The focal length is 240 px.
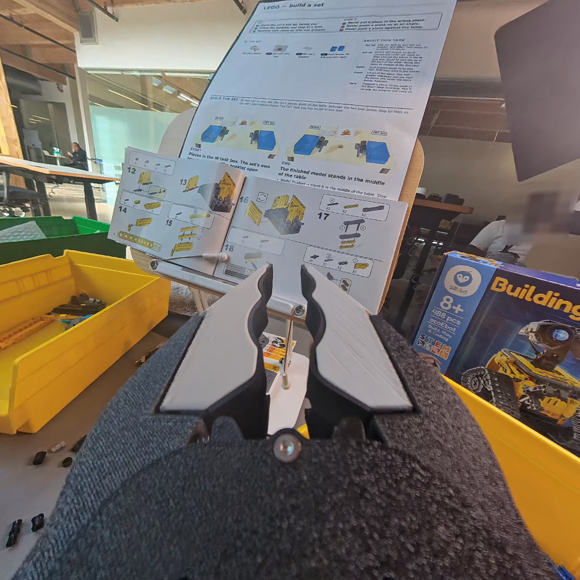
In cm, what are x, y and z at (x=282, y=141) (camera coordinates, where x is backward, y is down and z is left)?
(-29.1, -17.7, 0.9)

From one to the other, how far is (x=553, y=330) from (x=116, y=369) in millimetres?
571

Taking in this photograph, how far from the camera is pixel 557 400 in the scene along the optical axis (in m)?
0.299

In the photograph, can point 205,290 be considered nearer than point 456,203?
Yes

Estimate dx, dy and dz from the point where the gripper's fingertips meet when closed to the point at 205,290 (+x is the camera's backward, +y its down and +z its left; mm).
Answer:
(-134, 15, 99)

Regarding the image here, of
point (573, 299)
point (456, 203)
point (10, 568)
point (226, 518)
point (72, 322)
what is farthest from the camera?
point (456, 203)

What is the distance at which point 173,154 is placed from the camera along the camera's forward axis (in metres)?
0.329

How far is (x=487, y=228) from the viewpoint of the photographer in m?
2.035

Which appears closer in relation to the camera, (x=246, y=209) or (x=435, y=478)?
(x=435, y=478)

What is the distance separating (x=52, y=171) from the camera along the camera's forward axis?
93.39 inches

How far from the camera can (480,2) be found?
2312 millimetres

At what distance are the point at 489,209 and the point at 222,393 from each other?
13.185ft

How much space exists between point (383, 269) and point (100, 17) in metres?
6.679

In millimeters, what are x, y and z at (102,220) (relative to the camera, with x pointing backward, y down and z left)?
(-3962, -1134, 3057)

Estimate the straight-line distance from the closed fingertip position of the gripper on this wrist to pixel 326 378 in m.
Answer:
0.092

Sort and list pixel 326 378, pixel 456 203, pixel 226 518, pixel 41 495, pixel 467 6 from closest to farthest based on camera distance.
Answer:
pixel 226 518, pixel 326 378, pixel 41 495, pixel 456 203, pixel 467 6

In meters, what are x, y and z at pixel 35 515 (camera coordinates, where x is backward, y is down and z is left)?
(-0.198, 0.184, 0.208)

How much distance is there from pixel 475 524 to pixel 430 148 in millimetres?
3982

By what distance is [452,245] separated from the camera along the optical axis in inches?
121.85

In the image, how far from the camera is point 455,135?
10.903 ft

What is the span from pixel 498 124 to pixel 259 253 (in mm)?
4365

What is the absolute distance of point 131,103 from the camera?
4.498 meters

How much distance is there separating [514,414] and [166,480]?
45.6 centimetres

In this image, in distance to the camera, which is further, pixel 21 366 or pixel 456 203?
pixel 456 203

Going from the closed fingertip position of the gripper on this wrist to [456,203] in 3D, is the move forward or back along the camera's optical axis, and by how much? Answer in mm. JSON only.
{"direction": "forward", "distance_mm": 1252}

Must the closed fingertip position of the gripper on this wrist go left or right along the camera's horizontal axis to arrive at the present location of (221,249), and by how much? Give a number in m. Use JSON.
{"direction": "left", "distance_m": 0.081}

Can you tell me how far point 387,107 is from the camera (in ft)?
0.878
